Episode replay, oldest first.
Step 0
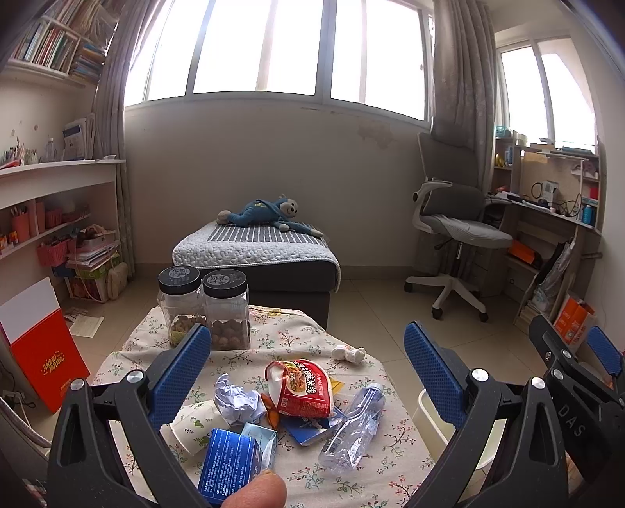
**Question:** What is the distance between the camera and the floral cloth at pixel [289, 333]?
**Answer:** Roughly 562 millimetres.

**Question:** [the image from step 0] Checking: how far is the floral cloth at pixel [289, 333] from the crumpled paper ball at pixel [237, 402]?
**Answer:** Roughly 270 millimetres.

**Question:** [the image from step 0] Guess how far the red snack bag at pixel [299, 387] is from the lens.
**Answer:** Roughly 332 millimetres.

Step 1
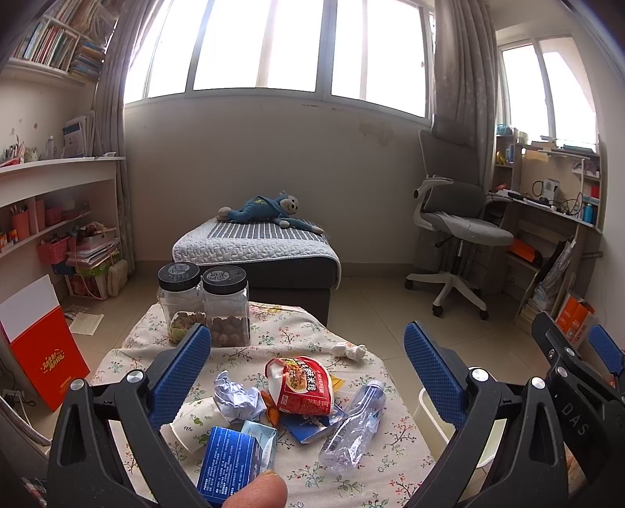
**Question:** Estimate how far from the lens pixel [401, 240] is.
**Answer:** Roughly 1527 millimetres.

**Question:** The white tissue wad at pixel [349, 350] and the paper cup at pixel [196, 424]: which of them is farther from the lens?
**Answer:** The white tissue wad.

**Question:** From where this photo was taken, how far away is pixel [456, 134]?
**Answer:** Roughly 1203 millimetres.

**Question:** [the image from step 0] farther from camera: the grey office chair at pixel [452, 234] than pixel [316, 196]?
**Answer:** No.

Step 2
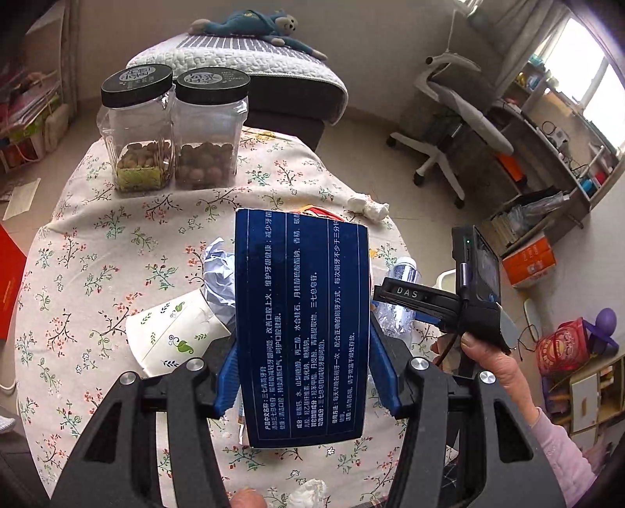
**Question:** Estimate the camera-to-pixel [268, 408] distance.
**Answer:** Roughly 85 millimetres.

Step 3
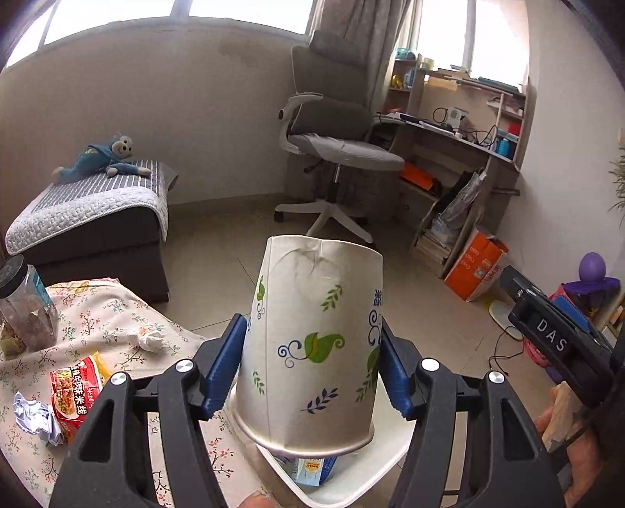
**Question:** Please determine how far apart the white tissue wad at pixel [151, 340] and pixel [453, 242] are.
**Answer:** Roughly 1262 millimetres.

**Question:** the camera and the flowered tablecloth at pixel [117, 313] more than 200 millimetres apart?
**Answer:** Yes.

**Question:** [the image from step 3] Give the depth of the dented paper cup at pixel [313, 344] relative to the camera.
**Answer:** Roughly 82 millimetres.

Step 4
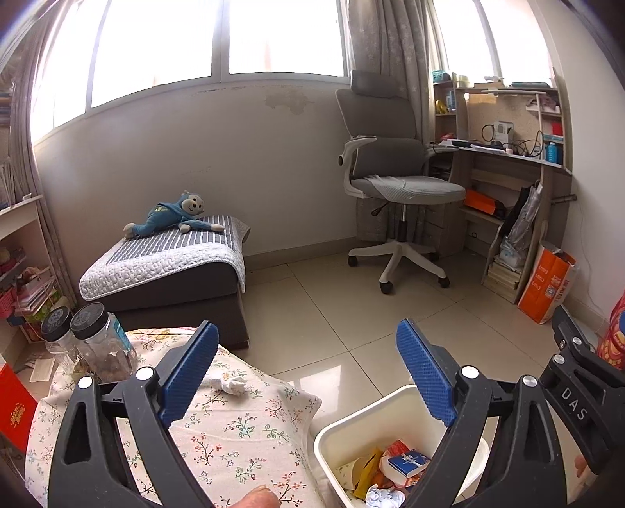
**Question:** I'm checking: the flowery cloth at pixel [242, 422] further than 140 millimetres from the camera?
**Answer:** Yes.

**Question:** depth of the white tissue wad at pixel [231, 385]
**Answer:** Roughly 347 millimetres.

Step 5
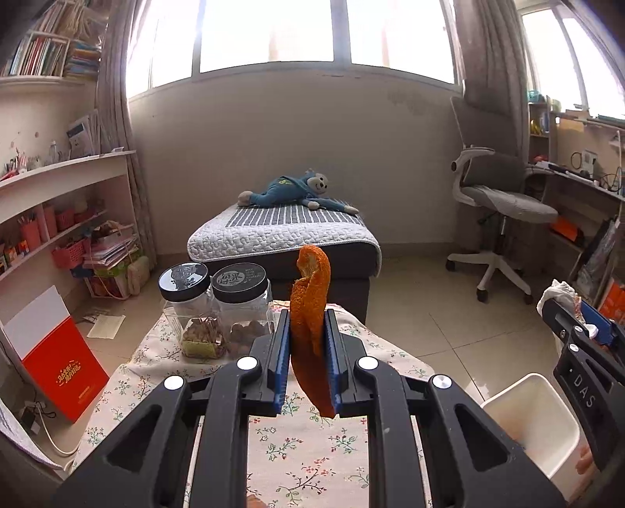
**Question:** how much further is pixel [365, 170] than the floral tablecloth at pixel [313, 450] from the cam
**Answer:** Roughly 926 millimetres.

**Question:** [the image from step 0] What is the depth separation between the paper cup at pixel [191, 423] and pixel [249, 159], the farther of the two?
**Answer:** Roughly 964 millimetres.

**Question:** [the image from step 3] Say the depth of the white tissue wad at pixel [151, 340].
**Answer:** Roughly 291 millimetres.

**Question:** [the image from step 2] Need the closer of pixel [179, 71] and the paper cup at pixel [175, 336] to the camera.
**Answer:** The paper cup at pixel [175, 336].

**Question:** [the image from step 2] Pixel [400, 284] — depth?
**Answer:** Roughly 213 millimetres.

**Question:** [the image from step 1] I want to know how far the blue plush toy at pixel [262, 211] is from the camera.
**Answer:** Roughly 1029 millimetres.

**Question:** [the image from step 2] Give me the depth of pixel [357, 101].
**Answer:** Roughly 1142 millimetres.

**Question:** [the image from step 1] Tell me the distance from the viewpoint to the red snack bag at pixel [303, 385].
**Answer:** Roughly 332 millimetres.

